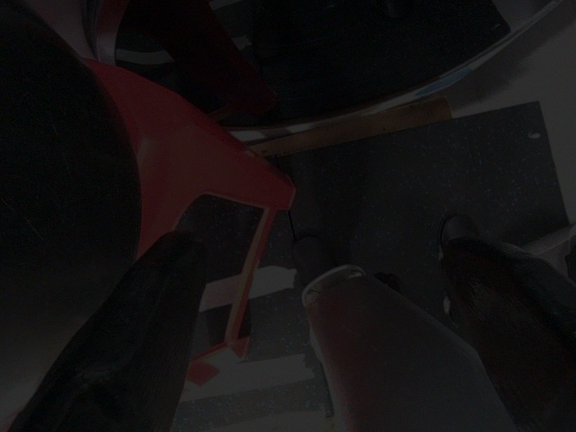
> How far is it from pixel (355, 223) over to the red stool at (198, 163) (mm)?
391
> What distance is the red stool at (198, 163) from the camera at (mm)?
299
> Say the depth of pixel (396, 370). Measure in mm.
146
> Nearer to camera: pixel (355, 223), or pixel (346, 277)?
pixel (346, 277)
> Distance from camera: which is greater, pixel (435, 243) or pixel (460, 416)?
pixel (435, 243)
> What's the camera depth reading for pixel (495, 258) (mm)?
79
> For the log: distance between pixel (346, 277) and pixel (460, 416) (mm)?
207
